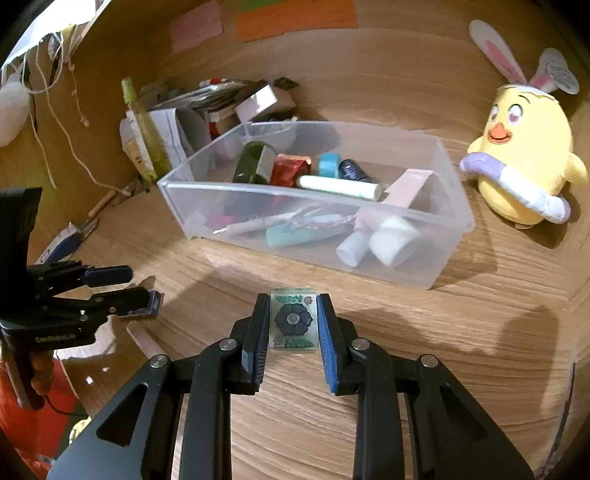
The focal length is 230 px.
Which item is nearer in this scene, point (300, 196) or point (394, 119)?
point (300, 196)

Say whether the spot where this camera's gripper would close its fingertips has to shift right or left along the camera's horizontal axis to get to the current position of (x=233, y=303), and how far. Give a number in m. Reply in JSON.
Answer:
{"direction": "left", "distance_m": 0.048}

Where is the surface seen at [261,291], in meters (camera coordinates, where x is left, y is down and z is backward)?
(0.024, 0.037, -0.184)

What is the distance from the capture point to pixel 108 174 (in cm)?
35.8

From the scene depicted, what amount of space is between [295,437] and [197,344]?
100 mm

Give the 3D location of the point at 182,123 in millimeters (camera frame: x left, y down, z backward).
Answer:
(161, -182, -275)

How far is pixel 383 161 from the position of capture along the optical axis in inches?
9.84

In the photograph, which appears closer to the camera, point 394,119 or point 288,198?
point 288,198

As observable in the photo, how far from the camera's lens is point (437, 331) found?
13.3 cm

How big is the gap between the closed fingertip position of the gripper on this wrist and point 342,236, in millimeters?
61

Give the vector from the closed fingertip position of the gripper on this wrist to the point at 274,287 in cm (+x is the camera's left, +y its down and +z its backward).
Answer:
(1.4, -0.3, -5.6)

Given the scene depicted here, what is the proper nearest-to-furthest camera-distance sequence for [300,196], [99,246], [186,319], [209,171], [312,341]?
[312,341] → [300,196] → [186,319] → [209,171] → [99,246]

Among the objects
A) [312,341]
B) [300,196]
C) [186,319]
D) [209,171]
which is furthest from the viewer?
[209,171]

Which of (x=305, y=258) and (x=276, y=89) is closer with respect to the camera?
(x=305, y=258)

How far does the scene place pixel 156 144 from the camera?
0.318 metres

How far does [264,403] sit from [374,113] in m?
0.388

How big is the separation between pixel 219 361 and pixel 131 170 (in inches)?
20.80

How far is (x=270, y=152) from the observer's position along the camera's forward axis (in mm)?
247

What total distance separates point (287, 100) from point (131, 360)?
40.1cm

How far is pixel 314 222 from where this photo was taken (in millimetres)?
155

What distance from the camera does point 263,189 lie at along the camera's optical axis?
0.149 meters

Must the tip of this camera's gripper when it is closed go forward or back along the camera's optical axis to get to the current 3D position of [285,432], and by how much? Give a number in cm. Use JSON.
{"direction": "back", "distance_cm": 2.5}

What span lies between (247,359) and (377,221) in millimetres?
106

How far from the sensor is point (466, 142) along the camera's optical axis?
0.252m

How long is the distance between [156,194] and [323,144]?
0.296 metres

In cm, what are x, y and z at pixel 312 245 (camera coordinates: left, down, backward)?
(-1.7, 0.0, -17.6)

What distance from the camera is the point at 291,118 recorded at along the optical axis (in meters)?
0.315
